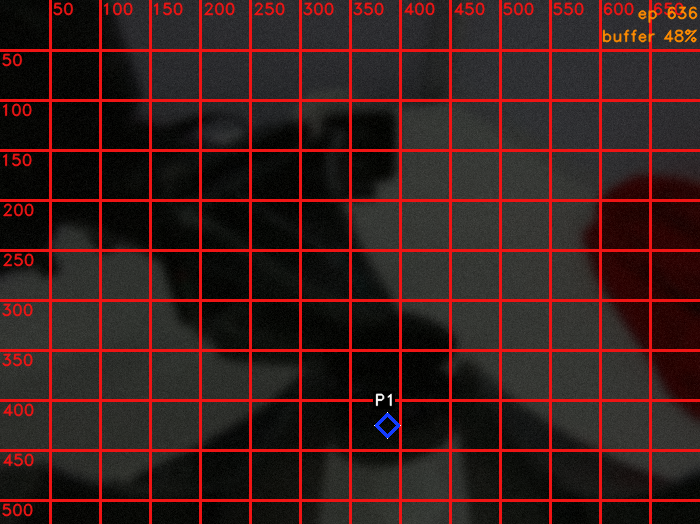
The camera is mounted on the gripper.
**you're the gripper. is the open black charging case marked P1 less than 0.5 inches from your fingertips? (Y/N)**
N

